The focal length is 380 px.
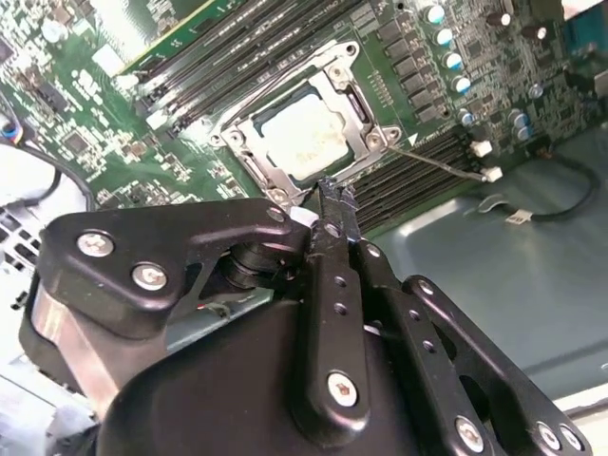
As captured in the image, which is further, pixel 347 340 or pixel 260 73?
pixel 260 73

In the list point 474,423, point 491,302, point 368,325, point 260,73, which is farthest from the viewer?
point 260,73

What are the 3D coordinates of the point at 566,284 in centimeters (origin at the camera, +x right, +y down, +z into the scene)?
(12.2, 2.7, 17.3)

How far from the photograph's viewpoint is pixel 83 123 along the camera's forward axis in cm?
22.4

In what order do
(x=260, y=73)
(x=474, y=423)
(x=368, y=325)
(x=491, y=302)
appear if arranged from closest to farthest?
(x=474, y=423) → (x=368, y=325) → (x=491, y=302) → (x=260, y=73)

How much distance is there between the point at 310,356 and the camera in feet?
0.217

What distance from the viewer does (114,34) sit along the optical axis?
0.652 feet

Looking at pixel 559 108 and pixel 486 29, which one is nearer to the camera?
pixel 486 29

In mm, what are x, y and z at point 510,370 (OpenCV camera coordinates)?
(53, 36, 94)

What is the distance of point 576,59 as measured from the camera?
0.682 ft

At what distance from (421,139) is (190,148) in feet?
0.469

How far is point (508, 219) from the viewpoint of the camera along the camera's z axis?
219 mm

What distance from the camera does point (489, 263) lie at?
206mm

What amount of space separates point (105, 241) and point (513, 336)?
17.1 cm

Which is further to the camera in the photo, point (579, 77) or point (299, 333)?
point (579, 77)

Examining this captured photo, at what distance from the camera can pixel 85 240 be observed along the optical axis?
0.069m

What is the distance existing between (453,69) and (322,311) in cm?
18.8

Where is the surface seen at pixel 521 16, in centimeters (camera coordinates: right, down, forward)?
(11.6, -11.1, 19.7)

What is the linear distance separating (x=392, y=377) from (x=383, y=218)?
19.0 centimetres

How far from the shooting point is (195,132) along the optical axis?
0.748ft

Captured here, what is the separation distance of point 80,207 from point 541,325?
292 mm

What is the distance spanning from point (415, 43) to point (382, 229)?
0.394 feet

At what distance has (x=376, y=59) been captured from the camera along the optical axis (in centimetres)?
20.7
